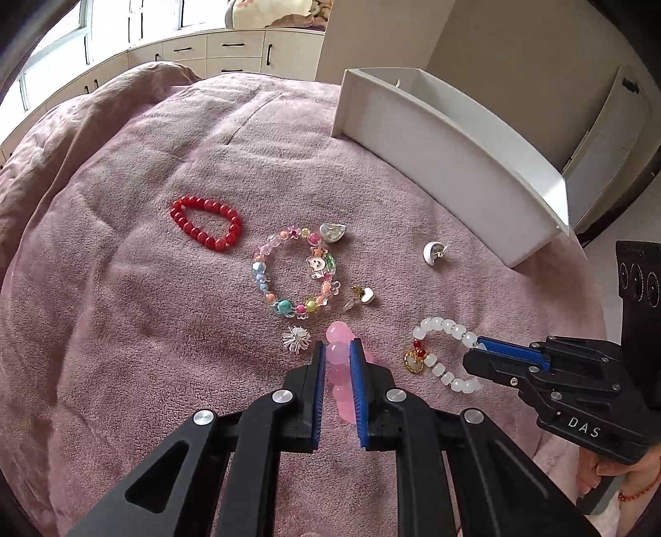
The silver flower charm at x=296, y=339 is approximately 2.0 centimeters in width.
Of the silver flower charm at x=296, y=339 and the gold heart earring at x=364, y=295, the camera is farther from the gold heart earring.
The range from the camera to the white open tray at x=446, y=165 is 22.7 centimeters.
